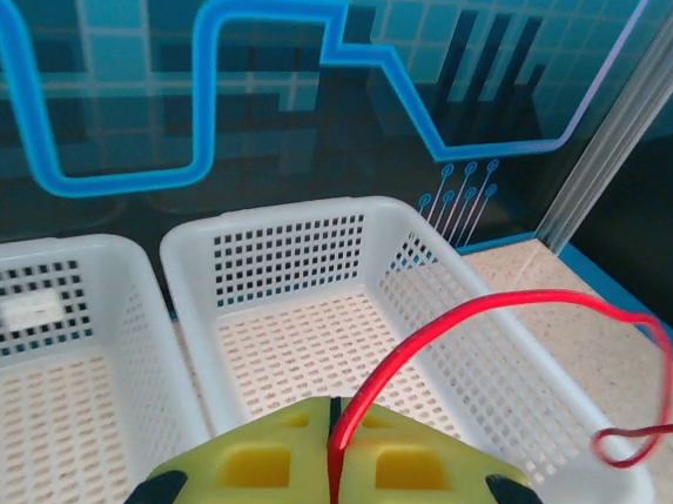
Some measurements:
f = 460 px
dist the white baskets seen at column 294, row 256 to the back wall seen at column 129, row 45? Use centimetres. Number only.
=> 24.1
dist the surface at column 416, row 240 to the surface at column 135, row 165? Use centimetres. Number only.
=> 27.6
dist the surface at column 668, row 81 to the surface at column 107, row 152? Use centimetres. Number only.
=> 62.7
